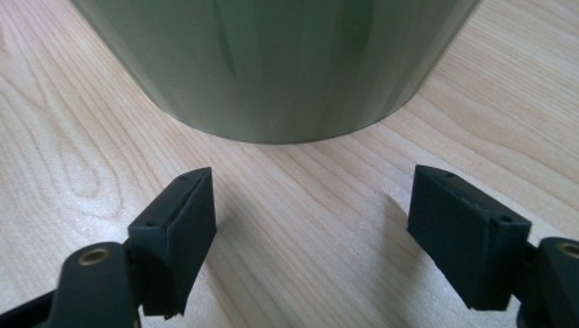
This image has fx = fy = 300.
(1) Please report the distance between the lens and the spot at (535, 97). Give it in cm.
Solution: 13.2cm.
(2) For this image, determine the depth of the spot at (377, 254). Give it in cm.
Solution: 10.1cm.
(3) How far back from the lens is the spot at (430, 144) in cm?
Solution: 12.1cm.
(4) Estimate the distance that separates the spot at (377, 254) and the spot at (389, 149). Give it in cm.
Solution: 4.3cm.
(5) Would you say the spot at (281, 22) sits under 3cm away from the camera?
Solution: No.
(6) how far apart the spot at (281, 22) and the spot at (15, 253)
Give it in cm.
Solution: 11.7cm.
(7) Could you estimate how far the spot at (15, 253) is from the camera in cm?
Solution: 10.1cm.
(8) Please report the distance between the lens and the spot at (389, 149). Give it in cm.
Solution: 12.0cm.
